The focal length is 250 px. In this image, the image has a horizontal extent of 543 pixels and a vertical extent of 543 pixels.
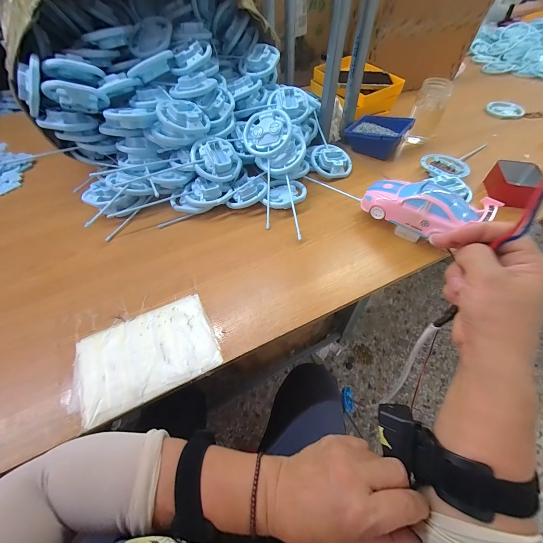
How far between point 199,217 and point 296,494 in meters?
0.51

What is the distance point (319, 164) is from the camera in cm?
63.0

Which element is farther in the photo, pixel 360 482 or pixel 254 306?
pixel 254 306

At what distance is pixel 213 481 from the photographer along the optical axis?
0.22 m

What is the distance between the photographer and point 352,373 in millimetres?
1079

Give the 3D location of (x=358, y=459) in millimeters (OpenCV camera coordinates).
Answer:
(72, 155, 208)

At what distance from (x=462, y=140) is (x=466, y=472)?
2.786 feet

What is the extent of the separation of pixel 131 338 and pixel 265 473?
0.29 metres

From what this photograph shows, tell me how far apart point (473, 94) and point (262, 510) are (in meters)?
1.28

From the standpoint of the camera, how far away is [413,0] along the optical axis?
2.389ft

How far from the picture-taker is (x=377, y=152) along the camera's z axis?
2.111 ft

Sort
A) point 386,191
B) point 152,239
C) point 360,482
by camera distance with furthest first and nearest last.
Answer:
point 152,239
point 386,191
point 360,482

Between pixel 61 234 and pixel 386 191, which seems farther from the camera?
pixel 61 234

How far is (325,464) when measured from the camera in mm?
210

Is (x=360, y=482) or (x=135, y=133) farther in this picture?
(x=135, y=133)

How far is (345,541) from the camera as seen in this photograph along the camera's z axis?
17.9cm

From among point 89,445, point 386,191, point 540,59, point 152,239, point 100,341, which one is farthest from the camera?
point 540,59

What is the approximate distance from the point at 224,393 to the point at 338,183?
909 mm

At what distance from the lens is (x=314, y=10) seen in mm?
831

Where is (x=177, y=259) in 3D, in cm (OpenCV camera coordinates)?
(-18.7, -2.5, 50.2)

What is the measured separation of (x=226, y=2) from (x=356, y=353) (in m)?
1.26

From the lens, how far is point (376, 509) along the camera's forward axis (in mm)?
181

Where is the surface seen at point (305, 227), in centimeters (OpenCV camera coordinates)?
(7.0, -9.0, 52.1)
